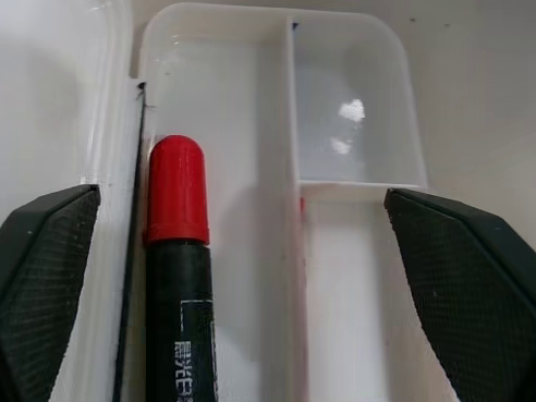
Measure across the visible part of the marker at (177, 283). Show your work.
Real span ≈ 1.8 cm
Opposite edges: (146, 283), (212, 283)
Span in the image = 212 − 146 = 66 px
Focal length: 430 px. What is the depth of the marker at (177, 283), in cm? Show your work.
Distance from the camera = focal length × real span ÷ span in the image = 430 × 1.8 ÷ 66 = 11.7 cm
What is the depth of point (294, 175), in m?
0.13
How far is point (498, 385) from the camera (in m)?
0.07
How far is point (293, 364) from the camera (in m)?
0.12
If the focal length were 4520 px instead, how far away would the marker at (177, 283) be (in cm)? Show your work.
Distance from the camera = focal length × real span ÷ span in the image = 4520 × 1.8 ÷ 66 = 123.3 cm
